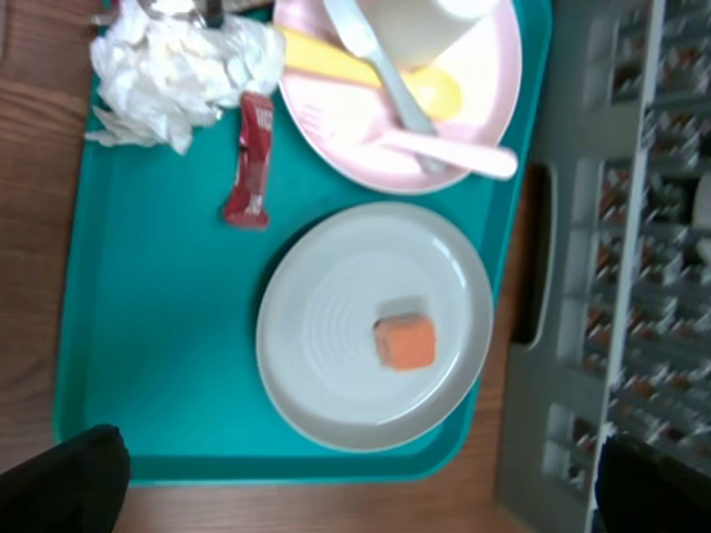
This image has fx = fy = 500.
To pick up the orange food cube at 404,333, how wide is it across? Approximately 4.2 cm.
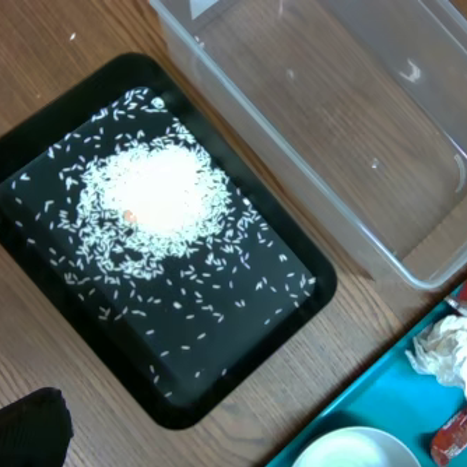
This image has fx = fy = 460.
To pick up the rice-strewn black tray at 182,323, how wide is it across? Approximately 27.5 cm.
